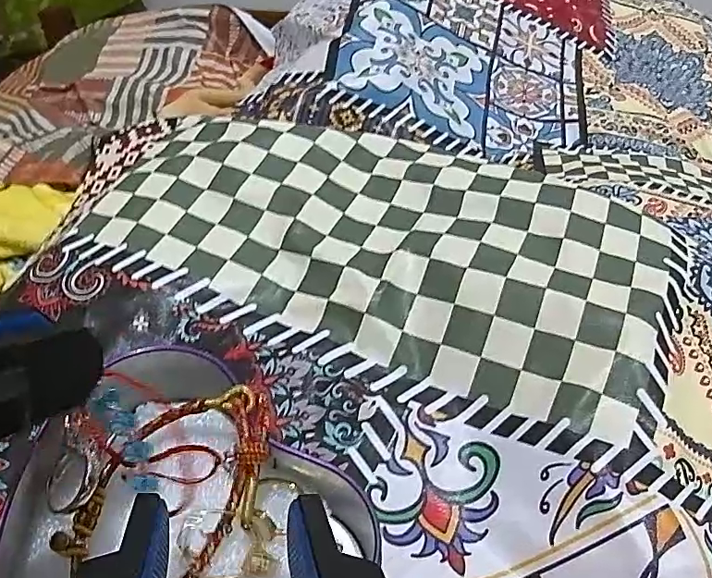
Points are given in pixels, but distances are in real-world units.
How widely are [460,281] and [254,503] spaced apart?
10.8 centimetres

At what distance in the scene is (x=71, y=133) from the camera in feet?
2.188

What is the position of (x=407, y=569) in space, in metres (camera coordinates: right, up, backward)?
(0.018, -0.079, -0.150)

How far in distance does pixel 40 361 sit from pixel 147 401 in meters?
0.062

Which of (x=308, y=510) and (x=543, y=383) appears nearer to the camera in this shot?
(x=308, y=510)

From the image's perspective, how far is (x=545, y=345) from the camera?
183 mm

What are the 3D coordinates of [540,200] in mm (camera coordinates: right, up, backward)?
(75, 37, -222)

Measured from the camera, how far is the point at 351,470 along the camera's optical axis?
173mm

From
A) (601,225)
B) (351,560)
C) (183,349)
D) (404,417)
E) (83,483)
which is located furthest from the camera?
(601,225)

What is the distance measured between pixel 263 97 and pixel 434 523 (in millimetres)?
364

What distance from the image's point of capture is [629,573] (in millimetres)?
138

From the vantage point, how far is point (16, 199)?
345 mm

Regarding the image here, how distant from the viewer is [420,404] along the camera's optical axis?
18.6cm

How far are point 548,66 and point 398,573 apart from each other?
46.9cm

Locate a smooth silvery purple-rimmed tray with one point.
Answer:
(335, 501)

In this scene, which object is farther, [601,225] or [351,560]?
[601,225]

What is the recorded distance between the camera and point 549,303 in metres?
0.188

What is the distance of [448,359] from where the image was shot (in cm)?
19.2
